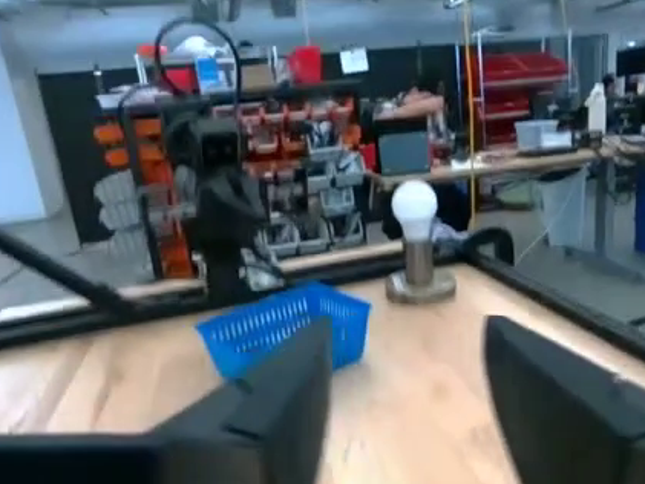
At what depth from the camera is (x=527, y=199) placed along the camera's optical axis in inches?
144.53

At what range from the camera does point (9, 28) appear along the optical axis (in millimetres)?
4352

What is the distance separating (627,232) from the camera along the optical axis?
3158 mm

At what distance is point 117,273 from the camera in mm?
2911

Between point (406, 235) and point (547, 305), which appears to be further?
point (406, 235)

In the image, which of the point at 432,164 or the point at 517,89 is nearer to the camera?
the point at 432,164

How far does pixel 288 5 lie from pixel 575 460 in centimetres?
478.3

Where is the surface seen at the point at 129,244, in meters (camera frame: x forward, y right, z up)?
(2.740, -1.024, -0.013)

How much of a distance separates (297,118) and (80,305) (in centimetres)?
163.9

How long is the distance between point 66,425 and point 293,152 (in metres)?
1.863

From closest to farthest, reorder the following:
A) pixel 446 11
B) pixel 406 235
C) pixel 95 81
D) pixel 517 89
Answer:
pixel 406 235 < pixel 95 81 < pixel 517 89 < pixel 446 11

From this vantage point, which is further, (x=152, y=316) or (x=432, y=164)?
(x=432, y=164)

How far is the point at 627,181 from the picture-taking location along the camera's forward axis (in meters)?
2.982

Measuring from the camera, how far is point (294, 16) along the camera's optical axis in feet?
14.341

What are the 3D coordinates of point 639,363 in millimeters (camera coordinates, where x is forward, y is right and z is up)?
(434, 293, -112)

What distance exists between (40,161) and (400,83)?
3.186 m

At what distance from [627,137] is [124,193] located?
2677mm

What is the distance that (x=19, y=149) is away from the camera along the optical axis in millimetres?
4468

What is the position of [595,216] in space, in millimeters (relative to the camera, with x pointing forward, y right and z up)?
(2748, 1570, 146)

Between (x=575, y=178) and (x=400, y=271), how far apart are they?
103.98 inches

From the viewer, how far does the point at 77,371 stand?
57.6 centimetres

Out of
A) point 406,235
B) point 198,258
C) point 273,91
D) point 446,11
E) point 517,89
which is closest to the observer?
point 406,235

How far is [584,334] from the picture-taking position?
1.647 feet
